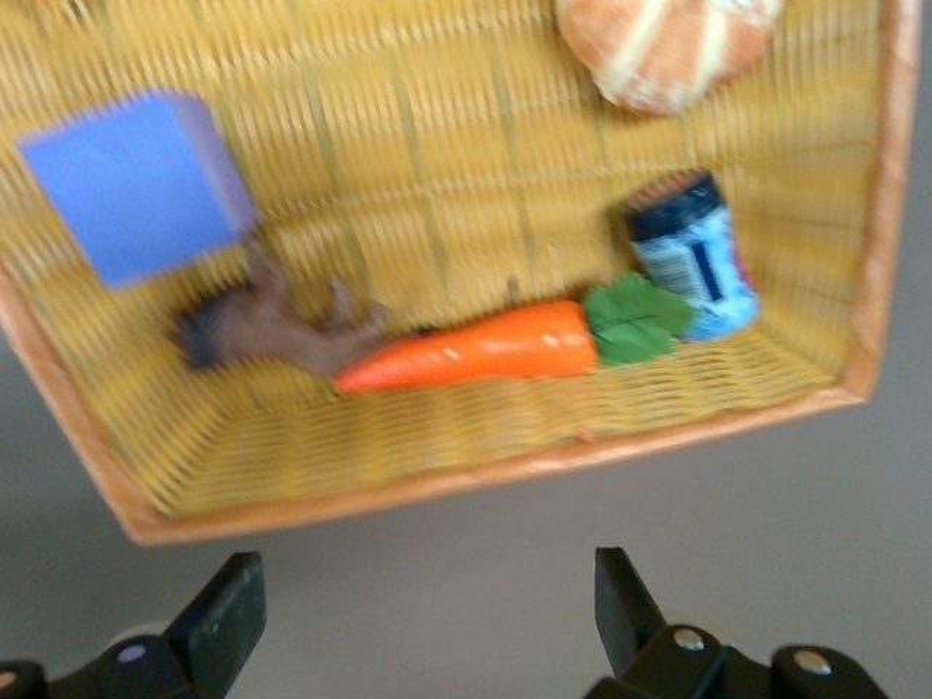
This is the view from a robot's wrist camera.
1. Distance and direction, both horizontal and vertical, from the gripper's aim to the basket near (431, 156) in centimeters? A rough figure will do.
1 left and 14 up
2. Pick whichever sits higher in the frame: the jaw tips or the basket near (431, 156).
the basket near (431, 156)
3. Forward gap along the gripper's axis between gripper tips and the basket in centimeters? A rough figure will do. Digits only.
14
